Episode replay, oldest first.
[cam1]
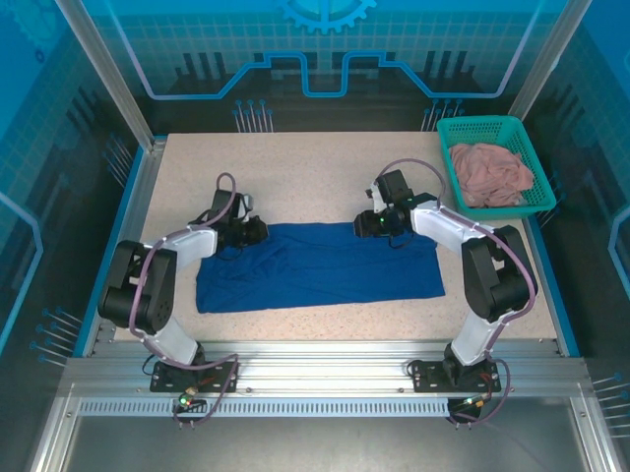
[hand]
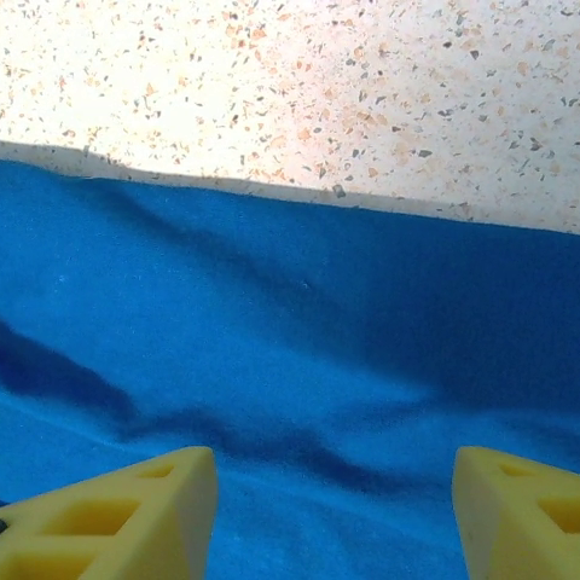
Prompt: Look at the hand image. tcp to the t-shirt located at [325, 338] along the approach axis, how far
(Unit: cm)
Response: 5.7

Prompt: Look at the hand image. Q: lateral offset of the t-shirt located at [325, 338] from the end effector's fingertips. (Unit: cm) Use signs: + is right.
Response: -0.2

